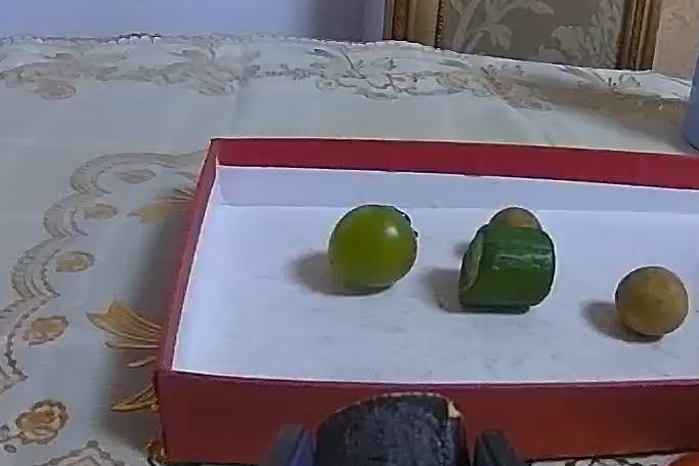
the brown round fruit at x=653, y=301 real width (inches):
1.1
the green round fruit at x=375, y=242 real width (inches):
1.4
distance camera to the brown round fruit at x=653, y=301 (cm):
28.7
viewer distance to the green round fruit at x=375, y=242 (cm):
29.6
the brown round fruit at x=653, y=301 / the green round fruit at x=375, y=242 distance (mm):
112
